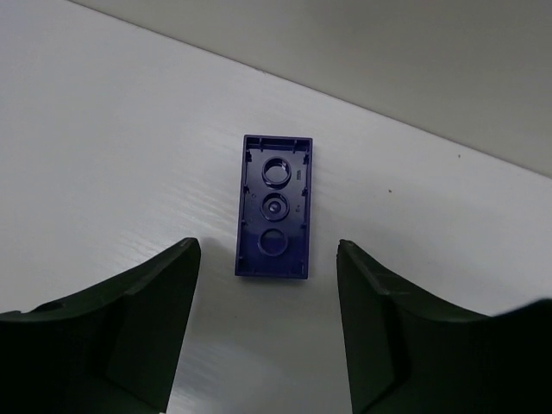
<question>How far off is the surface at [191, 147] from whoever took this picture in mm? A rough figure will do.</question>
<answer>166</answer>
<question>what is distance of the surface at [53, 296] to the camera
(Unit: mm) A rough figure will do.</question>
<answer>155</answer>
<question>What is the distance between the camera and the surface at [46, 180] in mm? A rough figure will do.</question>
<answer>163</answer>
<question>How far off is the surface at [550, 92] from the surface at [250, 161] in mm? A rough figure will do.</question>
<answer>125</answer>
